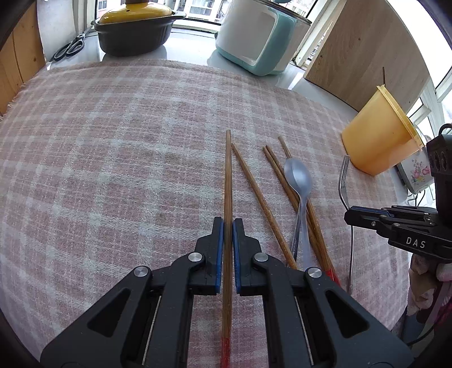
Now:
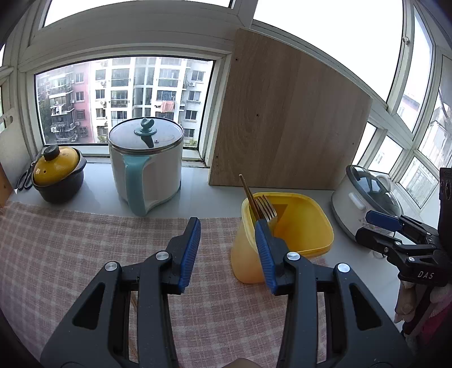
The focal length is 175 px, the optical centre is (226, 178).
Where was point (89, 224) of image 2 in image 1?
[187, 71]
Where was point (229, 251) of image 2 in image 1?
[340, 135]
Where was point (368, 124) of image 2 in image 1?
[417, 96]
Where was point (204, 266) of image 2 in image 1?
[328, 139]
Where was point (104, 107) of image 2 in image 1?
out of view
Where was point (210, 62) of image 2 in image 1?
out of view
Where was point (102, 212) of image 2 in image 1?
[202, 65]
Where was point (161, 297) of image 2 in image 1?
on the gripper
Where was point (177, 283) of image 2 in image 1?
on the gripper
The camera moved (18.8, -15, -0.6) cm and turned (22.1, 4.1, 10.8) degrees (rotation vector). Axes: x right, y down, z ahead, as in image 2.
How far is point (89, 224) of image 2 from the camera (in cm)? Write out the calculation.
Same point in image 1: (187, 71)
Lens distortion: too large to triangulate
Depth by eye: about 27.3 cm
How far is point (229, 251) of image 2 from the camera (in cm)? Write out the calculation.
Same point in image 1: (340, 135)
Lens distortion: too large to triangulate
Depth by eye: about 32.3 cm
